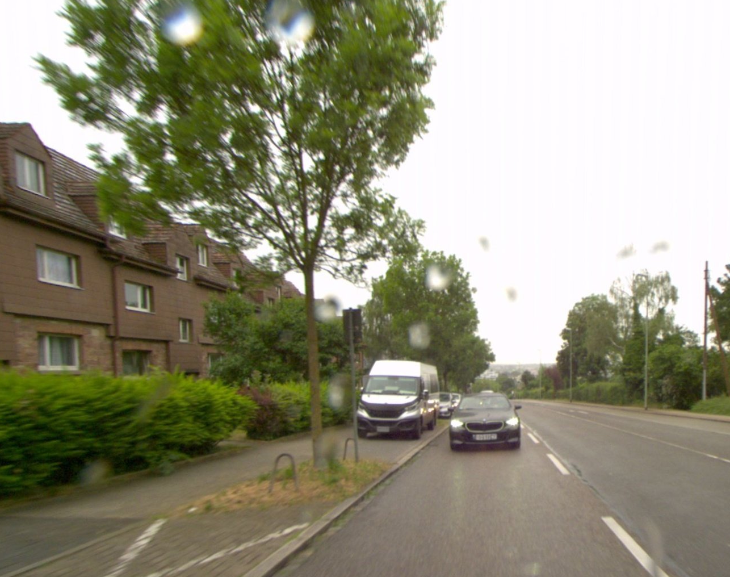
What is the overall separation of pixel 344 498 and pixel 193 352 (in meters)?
19.8

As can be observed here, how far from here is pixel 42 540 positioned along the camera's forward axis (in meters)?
6.15

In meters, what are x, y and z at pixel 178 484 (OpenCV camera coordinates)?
(-3.10, 3.41, 9.43)

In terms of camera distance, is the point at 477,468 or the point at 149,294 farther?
the point at 149,294

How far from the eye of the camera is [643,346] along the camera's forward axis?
142 feet

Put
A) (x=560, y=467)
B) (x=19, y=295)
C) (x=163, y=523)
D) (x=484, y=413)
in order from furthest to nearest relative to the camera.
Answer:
(x=19, y=295)
(x=484, y=413)
(x=560, y=467)
(x=163, y=523)

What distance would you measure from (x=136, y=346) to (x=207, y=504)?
1622 cm

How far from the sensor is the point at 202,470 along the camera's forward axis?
10.9m

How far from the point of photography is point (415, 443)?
619 inches

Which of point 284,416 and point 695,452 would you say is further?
point 284,416

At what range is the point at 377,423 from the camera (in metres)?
15.6

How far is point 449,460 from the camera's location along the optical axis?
11.5 meters

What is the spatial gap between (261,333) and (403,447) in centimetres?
916

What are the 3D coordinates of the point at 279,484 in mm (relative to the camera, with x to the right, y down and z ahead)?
(-1288, 3053, 8175)

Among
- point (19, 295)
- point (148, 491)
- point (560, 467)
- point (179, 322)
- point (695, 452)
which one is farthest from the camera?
point (179, 322)

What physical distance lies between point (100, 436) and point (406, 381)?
9.92 metres

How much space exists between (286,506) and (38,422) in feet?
10.8

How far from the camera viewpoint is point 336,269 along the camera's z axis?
9878 millimetres

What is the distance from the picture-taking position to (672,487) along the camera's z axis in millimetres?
6949

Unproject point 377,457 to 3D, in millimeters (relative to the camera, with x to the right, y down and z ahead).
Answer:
(334, 4104, 12448)

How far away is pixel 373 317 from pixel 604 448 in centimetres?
5136

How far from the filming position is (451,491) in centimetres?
804

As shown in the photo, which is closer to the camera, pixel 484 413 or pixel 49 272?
pixel 484 413
